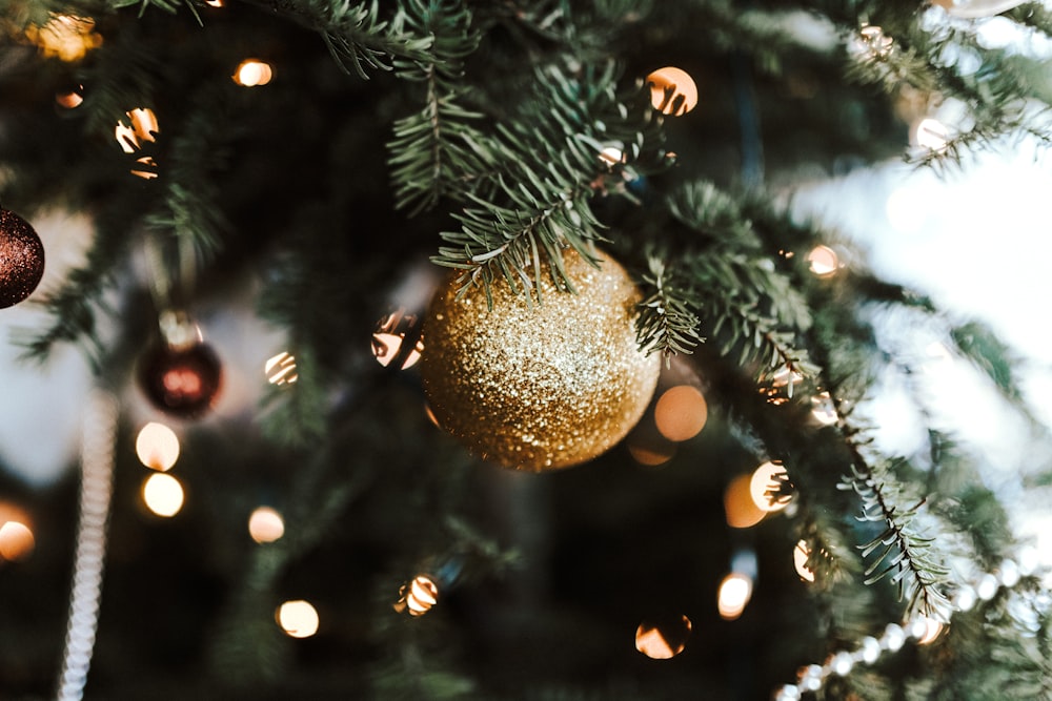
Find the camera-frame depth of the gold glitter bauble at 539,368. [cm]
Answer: About 25.6 centimeters from the camera.
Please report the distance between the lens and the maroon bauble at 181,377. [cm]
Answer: The depth is 38.4 centimeters.
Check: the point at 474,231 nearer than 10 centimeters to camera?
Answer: no
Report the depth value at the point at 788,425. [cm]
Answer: Around 29.8 centimeters.
